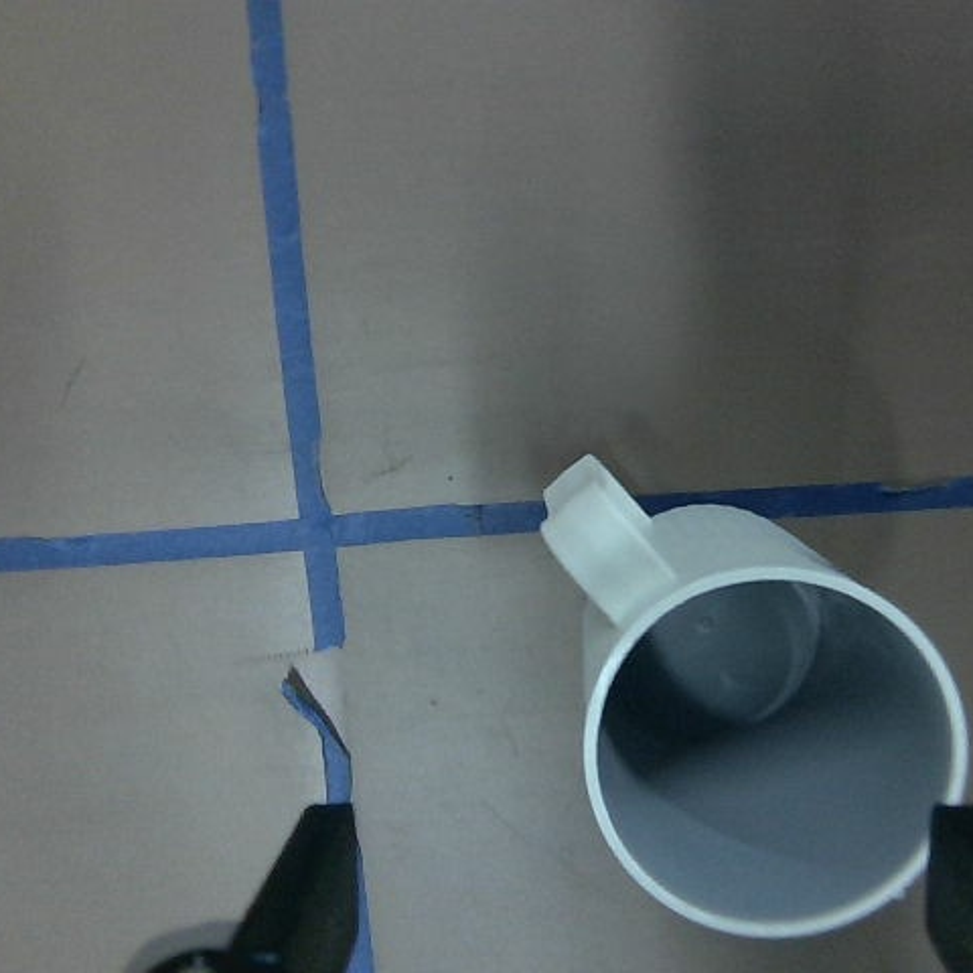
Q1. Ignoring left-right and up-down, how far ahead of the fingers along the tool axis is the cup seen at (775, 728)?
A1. 0.126 m

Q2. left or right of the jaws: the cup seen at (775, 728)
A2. right

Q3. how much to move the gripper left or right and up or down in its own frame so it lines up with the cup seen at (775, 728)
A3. right: 0.052 m; down: 0.030 m

